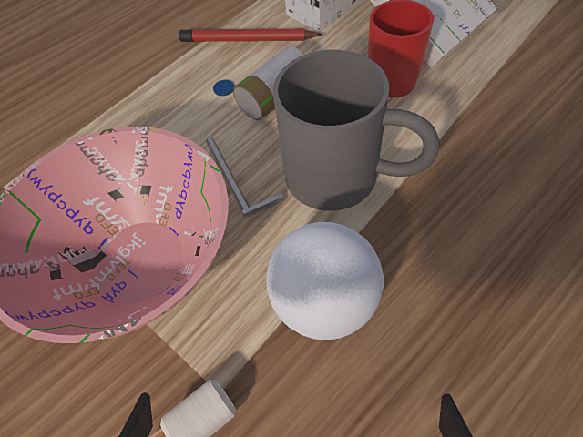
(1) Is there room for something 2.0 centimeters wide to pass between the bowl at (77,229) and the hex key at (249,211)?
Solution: yep
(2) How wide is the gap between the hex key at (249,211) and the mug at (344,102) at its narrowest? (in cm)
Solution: approximately 0.7 centimeters
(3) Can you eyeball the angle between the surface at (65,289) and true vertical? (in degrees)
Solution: approximately 40 deg
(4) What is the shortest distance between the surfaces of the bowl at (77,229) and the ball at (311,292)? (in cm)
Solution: approximately 2.9 centimeters
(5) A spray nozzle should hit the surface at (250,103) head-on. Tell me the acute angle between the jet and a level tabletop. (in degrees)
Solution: approximately 0 deg
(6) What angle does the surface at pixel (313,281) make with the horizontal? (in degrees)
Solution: approximately 26 deg
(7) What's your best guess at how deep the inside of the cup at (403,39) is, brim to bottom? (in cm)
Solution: approximately 5.2 centimeters
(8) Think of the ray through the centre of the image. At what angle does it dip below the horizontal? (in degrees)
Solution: approximately 57 deg
